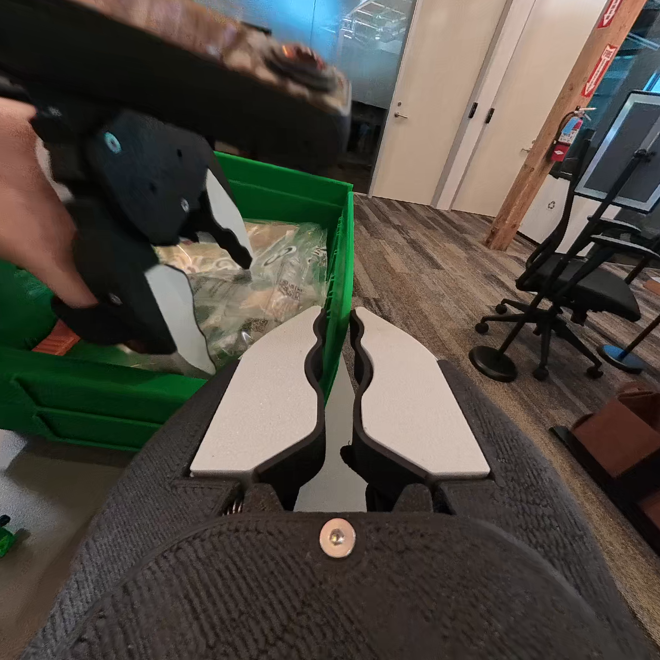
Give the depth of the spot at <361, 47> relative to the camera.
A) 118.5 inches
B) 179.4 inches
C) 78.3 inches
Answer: A)
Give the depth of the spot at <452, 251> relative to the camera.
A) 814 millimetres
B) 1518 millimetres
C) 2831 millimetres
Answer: C)
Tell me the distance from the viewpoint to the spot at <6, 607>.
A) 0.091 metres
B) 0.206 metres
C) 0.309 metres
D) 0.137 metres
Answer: D)
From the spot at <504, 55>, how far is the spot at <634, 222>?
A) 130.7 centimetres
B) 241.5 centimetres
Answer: B)
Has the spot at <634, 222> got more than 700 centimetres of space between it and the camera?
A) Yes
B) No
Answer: B)
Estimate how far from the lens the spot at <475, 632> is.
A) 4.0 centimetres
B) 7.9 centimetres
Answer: A)
